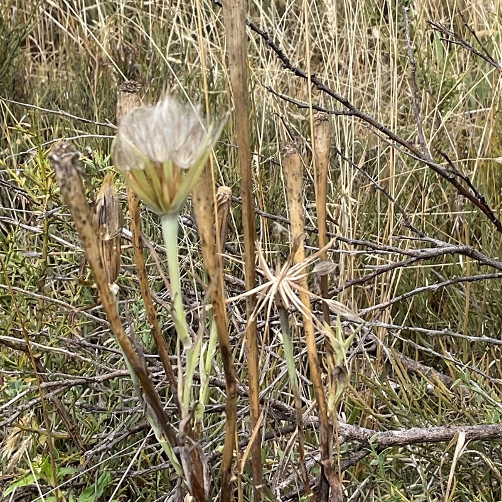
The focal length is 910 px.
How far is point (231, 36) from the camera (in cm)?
39.9
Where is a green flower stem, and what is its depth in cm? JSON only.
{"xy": [179, 310], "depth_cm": 41.4}
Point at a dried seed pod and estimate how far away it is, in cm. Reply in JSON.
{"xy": [109, 226], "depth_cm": 44.9}
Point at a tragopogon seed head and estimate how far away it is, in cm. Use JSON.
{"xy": [163, 152], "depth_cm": 39.9}
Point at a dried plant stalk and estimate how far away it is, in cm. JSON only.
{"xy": [134, 216], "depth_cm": 48.0}
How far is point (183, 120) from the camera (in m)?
0.422
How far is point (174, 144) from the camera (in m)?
0.402
